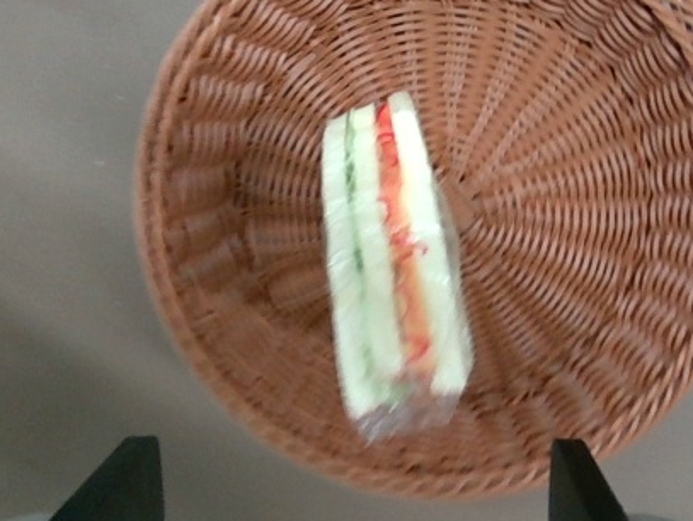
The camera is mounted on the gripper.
<question>Give the depth of the spot at pixel (x=234, y=176) relative to the camera. (Unit: centimeters) No need to be exact. Return JSON.</question>
<answer>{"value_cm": 36}</answer>
<question>In terms of distance to the camera, which is greater: the spot at pixel (x=409, y=12) or the spot at pixel (x=418, y=506)? Return JSON.</question>
<answer>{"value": "spot at pixel (x=418, y=506)"}</answer>
<question>At what distance from the camera does the spot at pixel (x=676, y=421) appear, in centimeters? No need to be exact. Return JSON.</question>
<answer>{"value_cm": 37}</answer>
<question>Looking at this photo, what's the depth of the spot at pixel (x=103, y=365), in centimeters? No need to be exact. Return JSON.</question>
<answer>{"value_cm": 41}</answer>
